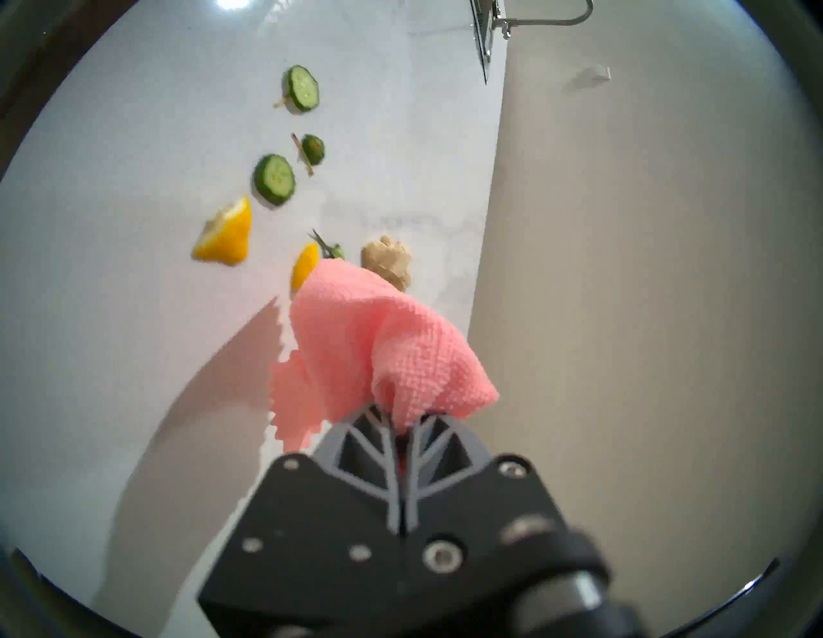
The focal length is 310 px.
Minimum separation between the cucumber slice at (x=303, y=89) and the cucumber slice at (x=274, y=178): 40 mm
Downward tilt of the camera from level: 20°
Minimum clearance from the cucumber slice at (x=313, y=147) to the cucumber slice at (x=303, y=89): 16 mm
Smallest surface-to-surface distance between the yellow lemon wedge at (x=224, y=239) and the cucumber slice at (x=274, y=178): 13 mm
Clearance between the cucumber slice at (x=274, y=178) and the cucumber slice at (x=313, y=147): 28 mm
